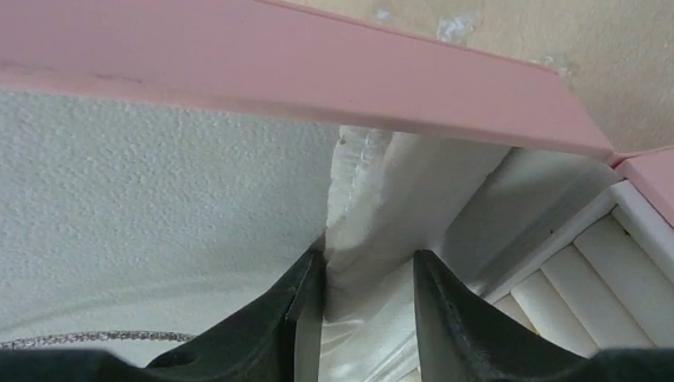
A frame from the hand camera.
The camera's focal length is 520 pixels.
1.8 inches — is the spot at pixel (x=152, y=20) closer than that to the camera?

nope

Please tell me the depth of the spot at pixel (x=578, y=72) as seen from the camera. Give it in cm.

19.2 centimetres, roughly.

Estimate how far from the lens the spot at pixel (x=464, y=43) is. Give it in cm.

The depth is 23.2 centimetres.

